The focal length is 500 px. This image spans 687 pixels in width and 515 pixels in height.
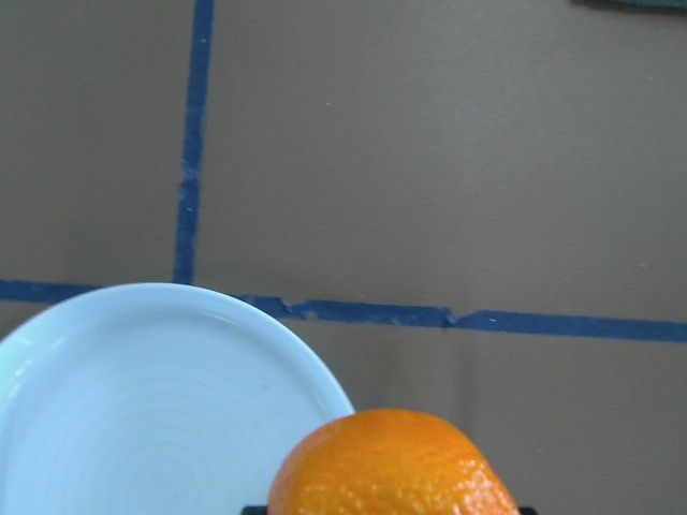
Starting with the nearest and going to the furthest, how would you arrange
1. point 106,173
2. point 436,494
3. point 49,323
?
point 436,494, point 49,323, point 106,173

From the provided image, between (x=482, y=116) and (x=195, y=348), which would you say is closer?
(x=195, y=348)

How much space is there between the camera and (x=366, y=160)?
24.5 cm

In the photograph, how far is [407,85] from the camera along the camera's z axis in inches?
9.86

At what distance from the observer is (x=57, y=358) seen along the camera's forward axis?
0.22 meters

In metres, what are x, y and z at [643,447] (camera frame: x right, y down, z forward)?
(0.140, 0.090, 0.231)

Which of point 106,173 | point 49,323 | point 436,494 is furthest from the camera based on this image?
point 106,173

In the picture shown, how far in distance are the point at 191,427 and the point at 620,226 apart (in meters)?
0.23

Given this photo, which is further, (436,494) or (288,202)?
(288,202)

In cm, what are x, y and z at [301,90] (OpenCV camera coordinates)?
(-2.2, -8.3, 24.9)

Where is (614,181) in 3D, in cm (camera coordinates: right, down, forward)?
(13.3, -3.7, 24.5)

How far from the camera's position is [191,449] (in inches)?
8.81

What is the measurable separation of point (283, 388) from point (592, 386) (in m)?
0.14

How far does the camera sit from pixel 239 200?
9.52 inches

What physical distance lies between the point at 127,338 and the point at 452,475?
157mm

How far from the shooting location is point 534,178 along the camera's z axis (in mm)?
246

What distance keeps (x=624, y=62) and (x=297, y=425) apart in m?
0.24

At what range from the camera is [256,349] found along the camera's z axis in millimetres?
223

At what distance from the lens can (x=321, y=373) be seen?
0.700ft

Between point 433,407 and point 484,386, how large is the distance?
2.6 centimetres

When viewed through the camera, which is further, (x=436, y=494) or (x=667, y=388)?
(x=667, y=388)

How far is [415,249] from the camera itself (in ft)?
0.79

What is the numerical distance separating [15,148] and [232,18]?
0.12 meters
